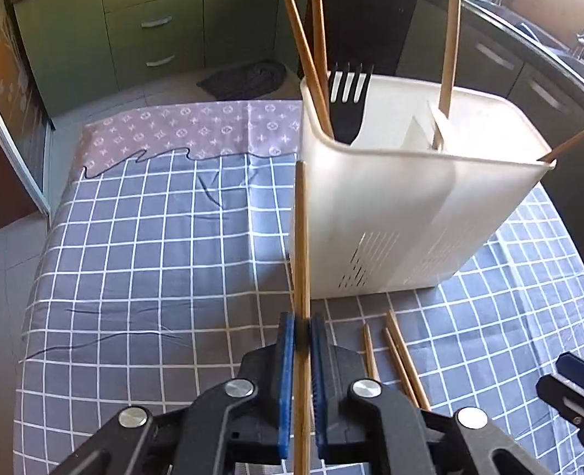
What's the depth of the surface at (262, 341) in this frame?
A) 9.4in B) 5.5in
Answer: A
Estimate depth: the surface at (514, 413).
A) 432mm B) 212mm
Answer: B
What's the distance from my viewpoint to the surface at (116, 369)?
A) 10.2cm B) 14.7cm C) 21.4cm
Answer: C
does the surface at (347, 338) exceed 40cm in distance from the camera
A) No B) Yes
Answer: A
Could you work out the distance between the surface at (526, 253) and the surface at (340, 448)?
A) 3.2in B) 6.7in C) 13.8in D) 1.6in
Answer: C
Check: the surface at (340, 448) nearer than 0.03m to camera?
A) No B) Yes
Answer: A
